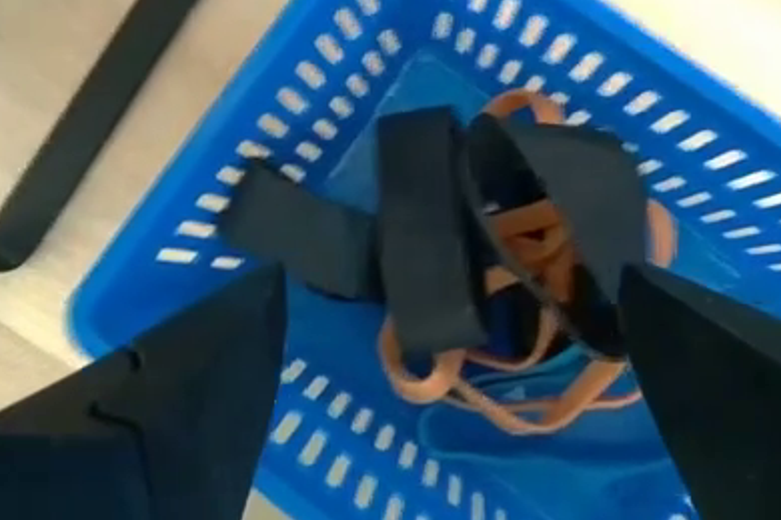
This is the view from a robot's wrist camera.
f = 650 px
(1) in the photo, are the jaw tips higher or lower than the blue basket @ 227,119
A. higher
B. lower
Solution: B
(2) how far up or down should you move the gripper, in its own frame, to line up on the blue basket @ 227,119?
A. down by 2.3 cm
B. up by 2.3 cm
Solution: B
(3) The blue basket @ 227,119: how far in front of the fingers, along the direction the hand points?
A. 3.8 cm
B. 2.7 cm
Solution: B
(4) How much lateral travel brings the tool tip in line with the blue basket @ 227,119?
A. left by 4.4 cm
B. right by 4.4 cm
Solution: A
